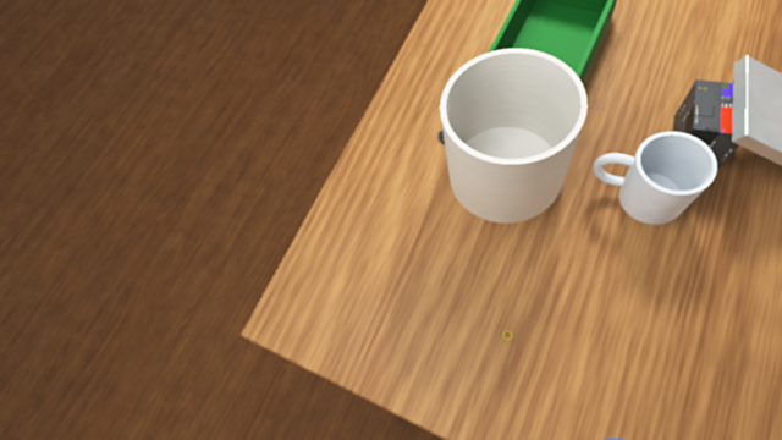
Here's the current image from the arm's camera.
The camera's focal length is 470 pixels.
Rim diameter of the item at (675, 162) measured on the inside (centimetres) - 7cm
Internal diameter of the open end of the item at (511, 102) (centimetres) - 13cm
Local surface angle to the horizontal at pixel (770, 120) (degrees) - 27°
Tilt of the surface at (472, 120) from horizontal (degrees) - 89°
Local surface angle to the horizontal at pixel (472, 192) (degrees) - 89°
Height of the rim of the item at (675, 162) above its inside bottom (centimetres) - 7cm
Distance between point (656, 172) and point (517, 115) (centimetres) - 17cm
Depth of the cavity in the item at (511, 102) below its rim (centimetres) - 13cm
